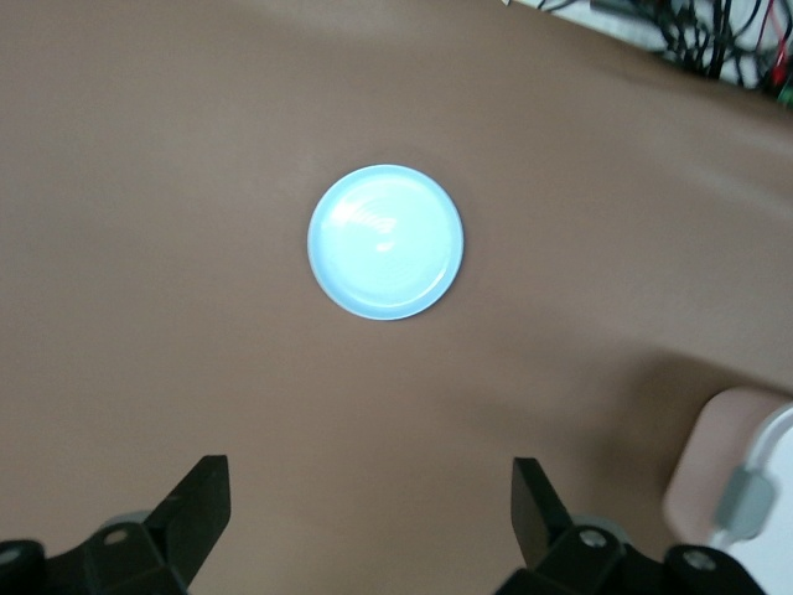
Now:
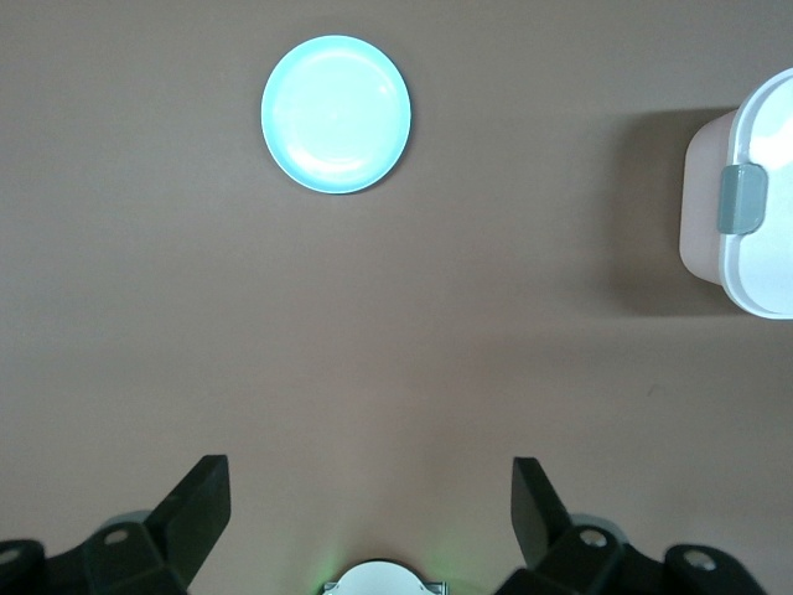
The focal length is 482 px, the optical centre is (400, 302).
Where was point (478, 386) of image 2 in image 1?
[423, 547]
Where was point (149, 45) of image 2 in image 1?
[235, 107]
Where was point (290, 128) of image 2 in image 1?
[337, 235]
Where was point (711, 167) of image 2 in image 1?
[723, 446]
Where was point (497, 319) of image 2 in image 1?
[466, 490]
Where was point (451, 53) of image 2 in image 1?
[516, 228]
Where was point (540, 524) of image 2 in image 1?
on the gripper
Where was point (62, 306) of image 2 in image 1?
[45, 311]
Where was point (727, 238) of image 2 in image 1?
[721, 532]
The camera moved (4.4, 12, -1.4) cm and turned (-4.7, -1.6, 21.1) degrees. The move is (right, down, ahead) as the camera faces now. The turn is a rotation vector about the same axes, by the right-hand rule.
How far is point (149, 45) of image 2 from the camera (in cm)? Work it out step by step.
Same point in image 1: (235, 107)
Lens distortion: small
Without the rotation = (235, 107) rotated by (4.7, 1.6, -21.1) degrees = (177, 136)
Parallax in y = 136 - 45 = 91 px
Pixels from centre = 136 - 302 = -166 px
Depth = (focal length * move down - pixels from centre * move ahead) / parallax = (482 * 12 - (-166) * (-1.4)) / 91 = (5784 - 232.4) / 91 = 5551.6 / 91 = 61.0 cm
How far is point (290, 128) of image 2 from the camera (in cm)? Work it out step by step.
Same point in image 1: (337, 235)
Lens distortion: small
Without the rotation = (337, 235) rotated by (4.7, 1.6, -21.1) degrees = (322, 221)
Parallax in y = 221 - 128 = 93 px
Pixels from centre = 221 - 302 = -81 px
Depth = (focal length * move down - pixels from centre * move ahead) / parallax = (482 * 12 - (-81) * (-1.4)) / 93 = (5784 - 113.4) / 93 = 5670.6 / 93 = 61.0 cm
